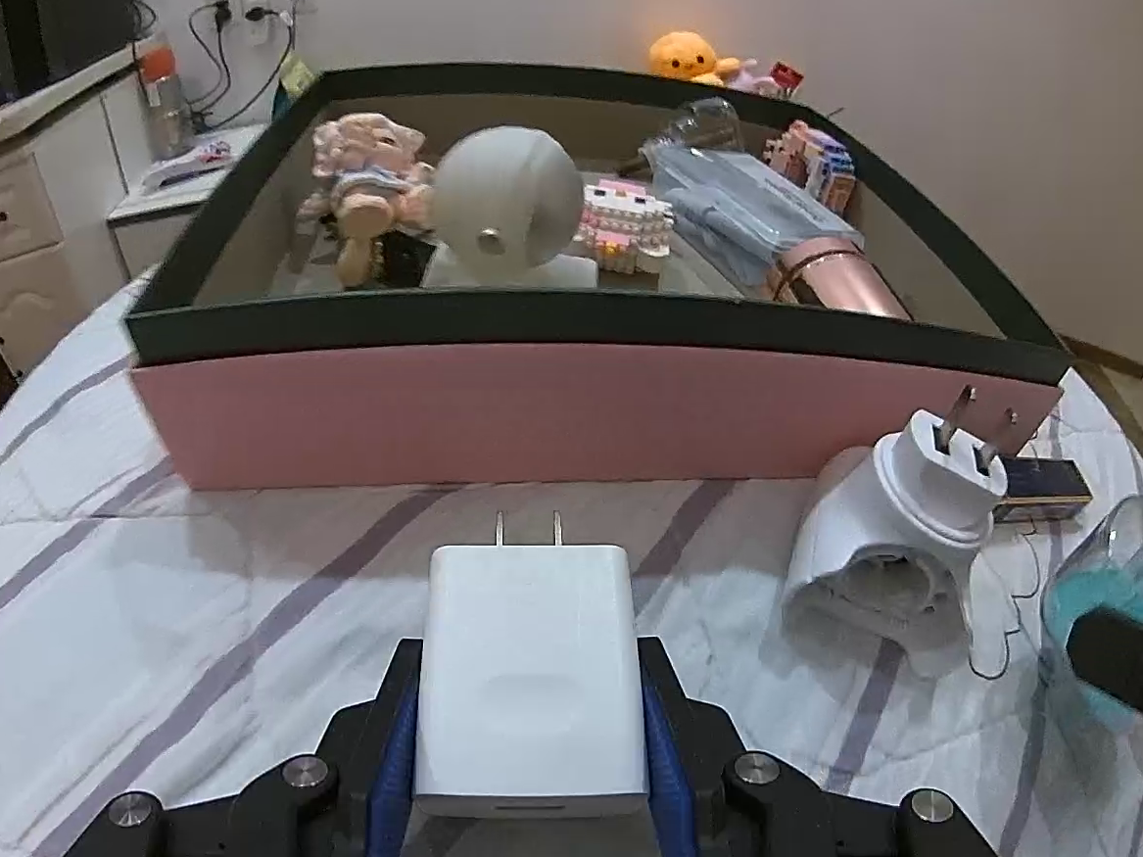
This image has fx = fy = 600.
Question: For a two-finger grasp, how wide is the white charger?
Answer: ~1.5 in

